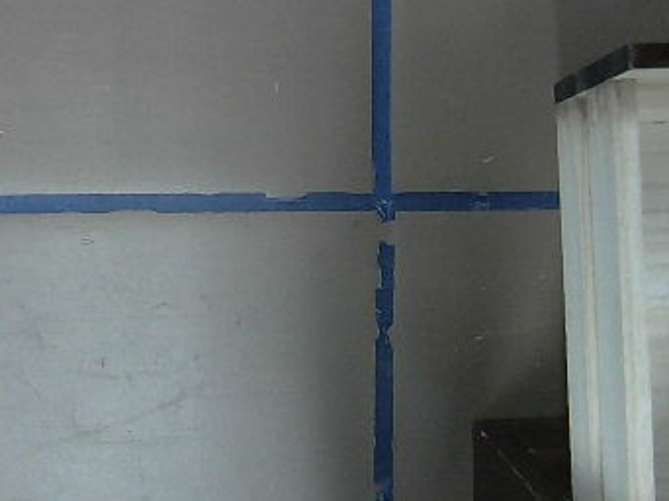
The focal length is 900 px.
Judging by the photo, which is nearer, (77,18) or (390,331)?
(77,18)

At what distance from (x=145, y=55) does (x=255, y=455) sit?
219 mm

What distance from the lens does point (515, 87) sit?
479 millimetres

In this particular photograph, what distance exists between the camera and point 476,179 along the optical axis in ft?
1.582

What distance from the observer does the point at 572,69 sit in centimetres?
48.1

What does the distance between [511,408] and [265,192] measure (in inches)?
6.94

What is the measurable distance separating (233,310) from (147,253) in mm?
54

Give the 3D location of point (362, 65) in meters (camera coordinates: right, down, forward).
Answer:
(0.015, -0.096, 0.471)

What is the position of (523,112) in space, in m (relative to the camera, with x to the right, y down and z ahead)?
(0.099, -0.073, 0.481)

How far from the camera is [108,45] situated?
45.8 centimetres

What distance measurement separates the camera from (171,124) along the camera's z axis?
0.465 meters

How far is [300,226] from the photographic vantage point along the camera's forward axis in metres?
0.477

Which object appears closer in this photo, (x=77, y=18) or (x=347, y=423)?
(x=77, y=18)

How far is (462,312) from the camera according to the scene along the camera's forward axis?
48.9 cm

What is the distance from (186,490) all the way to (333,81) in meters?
0.231

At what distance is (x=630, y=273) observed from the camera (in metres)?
0.339

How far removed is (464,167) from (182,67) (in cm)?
15.6

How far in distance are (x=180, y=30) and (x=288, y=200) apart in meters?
0.104

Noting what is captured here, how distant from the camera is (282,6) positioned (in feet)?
1.522

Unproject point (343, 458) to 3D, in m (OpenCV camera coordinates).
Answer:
(0.004, 0.112, 0.492)

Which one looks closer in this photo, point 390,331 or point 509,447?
point 509,447
